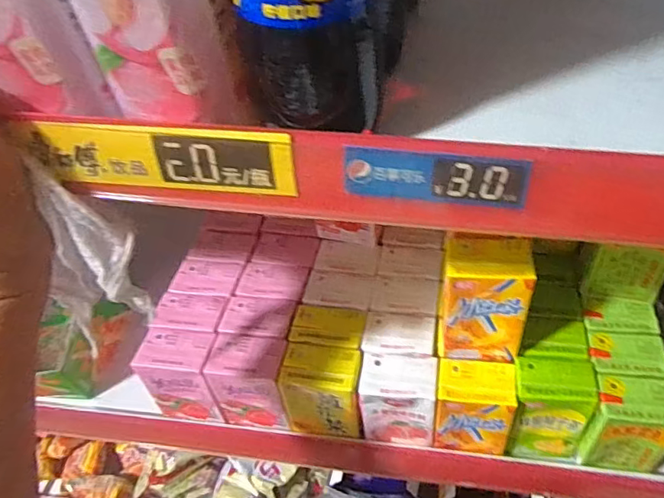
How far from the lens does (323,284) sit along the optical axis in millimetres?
514

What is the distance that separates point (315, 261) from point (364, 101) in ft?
0.992

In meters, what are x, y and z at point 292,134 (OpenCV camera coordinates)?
(-0.016, -0.050, 0.232)

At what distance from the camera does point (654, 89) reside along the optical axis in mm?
264

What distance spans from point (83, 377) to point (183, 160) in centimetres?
40.6

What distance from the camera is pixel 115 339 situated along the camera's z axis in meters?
0.611

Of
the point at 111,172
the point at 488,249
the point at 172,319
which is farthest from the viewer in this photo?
the point at 172,319

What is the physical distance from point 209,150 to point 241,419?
34.3 centimetres

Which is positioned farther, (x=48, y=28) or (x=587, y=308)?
(x=587, y=308)

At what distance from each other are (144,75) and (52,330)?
398 millimetres

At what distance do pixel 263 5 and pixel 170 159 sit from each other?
8.5 centimetres

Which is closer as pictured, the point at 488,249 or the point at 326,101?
the point at 326,101

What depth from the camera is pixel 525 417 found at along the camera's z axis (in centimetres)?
43.8

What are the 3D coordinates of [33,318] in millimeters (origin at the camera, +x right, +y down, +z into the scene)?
(-156, 37, 302)

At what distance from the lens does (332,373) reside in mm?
443

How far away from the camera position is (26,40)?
0.240 m

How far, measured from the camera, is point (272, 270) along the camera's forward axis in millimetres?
532

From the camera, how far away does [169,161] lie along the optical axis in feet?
0.830

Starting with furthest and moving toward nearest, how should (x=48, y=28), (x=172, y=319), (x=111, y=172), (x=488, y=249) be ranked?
(x=172, y=319)
(x=488, y=249)
(x=111, y=172)
(x=48, y=28)

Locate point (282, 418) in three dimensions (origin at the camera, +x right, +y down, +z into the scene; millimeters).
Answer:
(-44, 157, 498)

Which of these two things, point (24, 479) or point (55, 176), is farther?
point (24, 479)

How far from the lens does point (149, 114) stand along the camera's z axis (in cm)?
25.2

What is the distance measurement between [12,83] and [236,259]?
30.9cm
